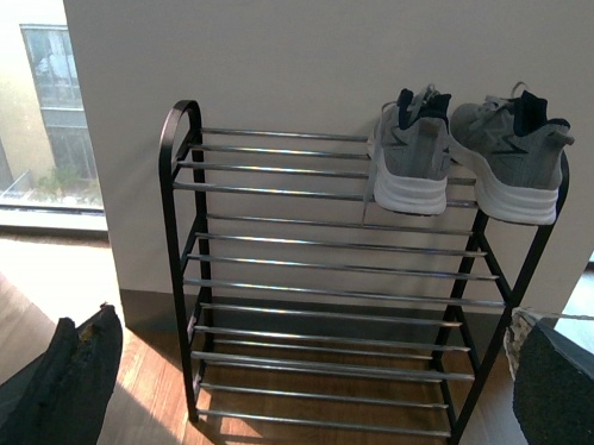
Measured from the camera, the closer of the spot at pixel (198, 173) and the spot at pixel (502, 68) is the spot at pixel (502, 68).
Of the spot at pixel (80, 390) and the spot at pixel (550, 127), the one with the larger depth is the spot at pixel (550, 127).
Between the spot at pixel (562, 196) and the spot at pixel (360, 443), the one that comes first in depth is the spot at pixel (562, 196).
